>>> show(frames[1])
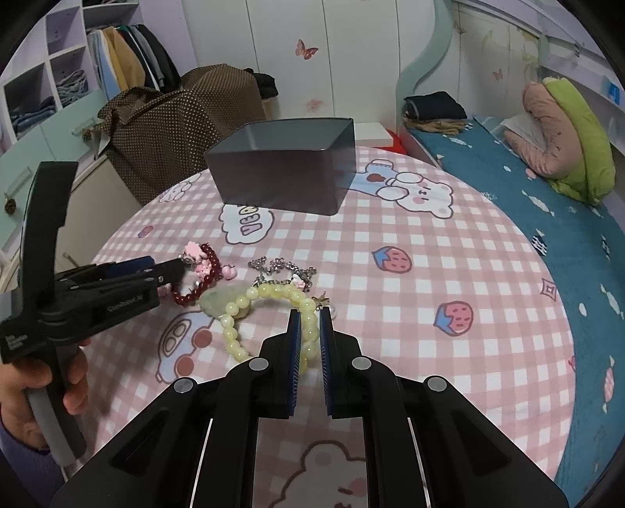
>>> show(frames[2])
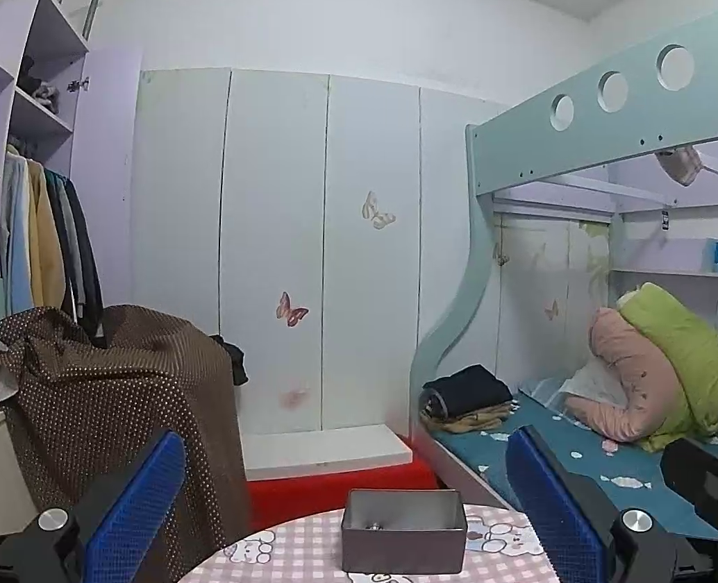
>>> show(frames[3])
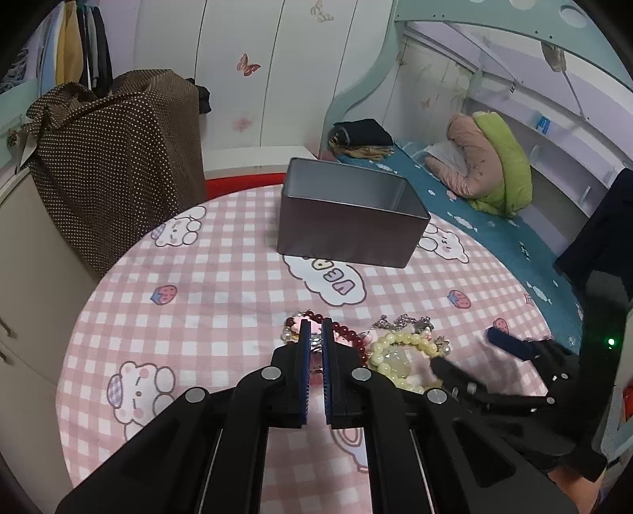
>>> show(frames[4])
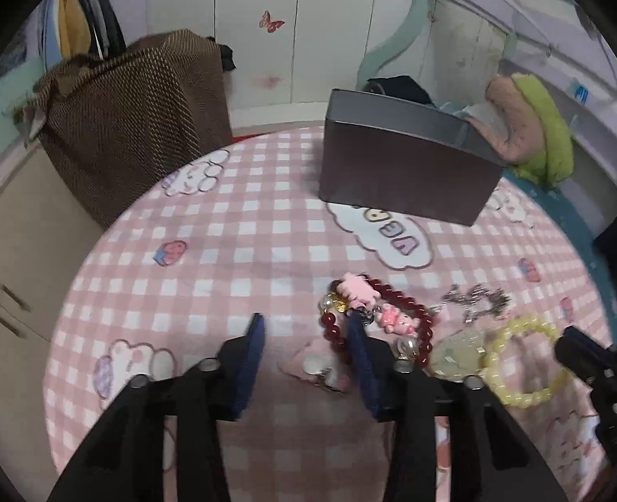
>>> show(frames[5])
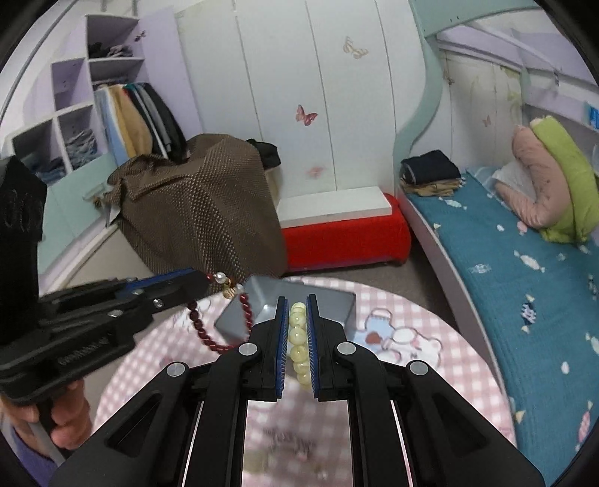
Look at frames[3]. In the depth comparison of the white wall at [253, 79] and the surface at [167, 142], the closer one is the surface at [167, 142].
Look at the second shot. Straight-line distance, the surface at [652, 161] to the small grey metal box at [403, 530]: 2.163 metres.
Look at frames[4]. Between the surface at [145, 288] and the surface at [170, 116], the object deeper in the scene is the surface at [170, 116].
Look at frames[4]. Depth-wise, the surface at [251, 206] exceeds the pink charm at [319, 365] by 0.072 metres.
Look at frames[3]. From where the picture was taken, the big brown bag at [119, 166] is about 0.442 metres away.
